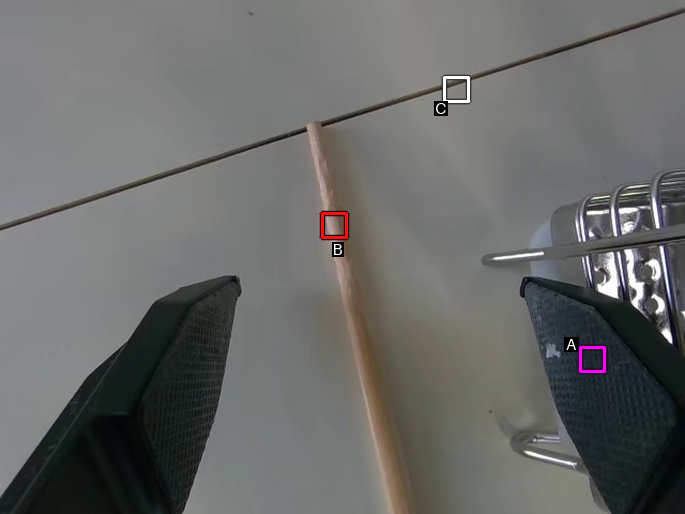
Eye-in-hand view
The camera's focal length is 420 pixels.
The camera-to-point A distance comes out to 7.4 centimetres.
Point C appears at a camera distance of 14.6 centimetres.
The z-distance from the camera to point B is 12.6 centimetres.
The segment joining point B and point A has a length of 7.5 centimetres.
